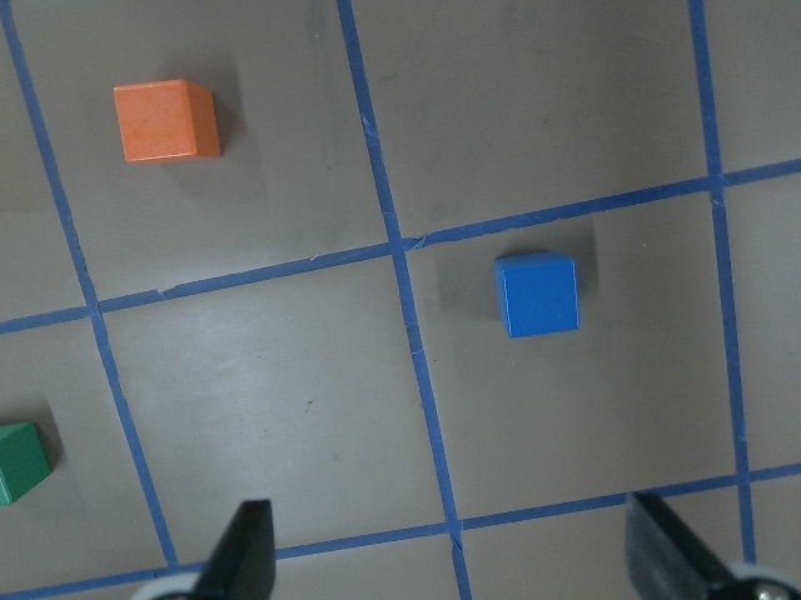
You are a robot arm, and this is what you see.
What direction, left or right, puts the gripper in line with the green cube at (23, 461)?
left

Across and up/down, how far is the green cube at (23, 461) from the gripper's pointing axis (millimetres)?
left by 316 and down by 104

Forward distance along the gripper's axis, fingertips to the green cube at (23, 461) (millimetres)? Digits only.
290

